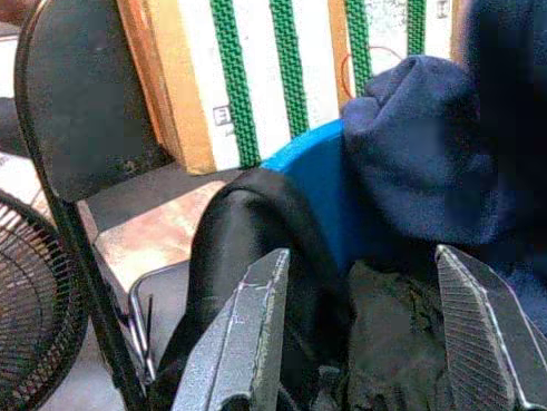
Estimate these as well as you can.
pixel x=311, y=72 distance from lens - 13 in
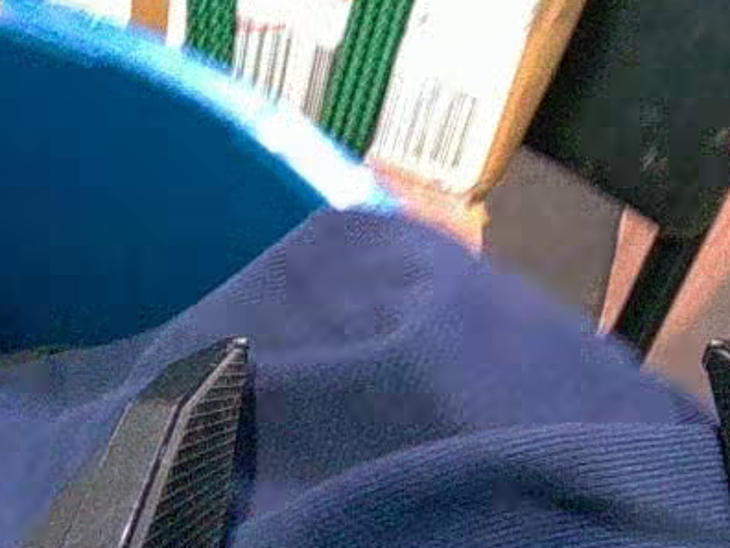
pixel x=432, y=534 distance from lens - 4 in
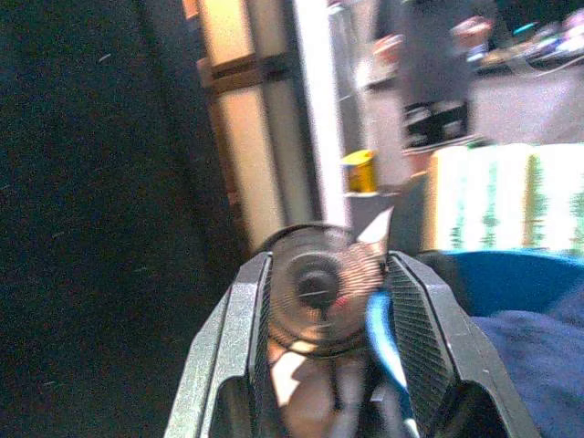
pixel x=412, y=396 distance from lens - 3 in
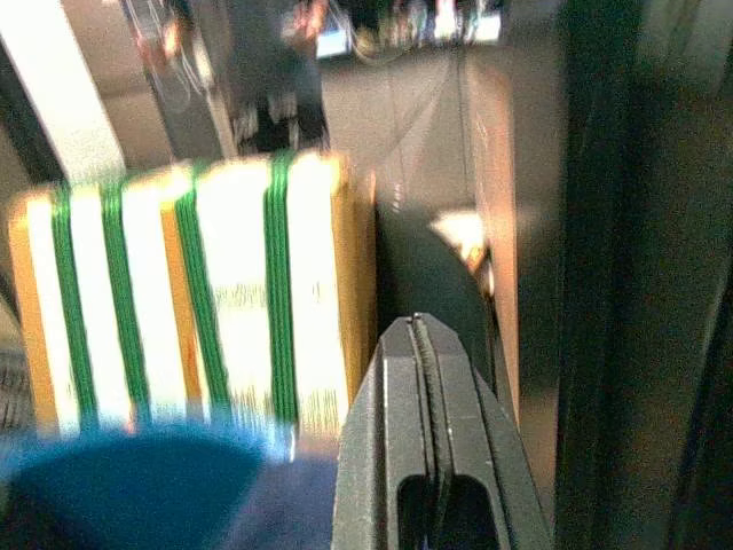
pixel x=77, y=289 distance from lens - 12 in
